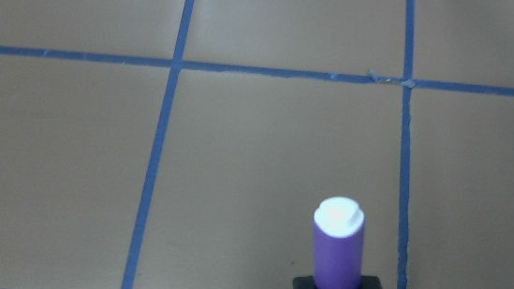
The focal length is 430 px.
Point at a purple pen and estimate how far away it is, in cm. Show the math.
Position in the image: (338, 216)
Endpoints: (315, 283), (359, 283)
Size in the image = 359 − 315 = 44 px
Actual size ≈ 1.4 cm
Depth = focal length × actual size ÷ size in the image = 430 × 1.4 ÷ 44 = 13.7 cm
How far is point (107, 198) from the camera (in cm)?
41.0
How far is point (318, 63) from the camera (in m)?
0.462
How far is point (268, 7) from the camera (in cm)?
48.3
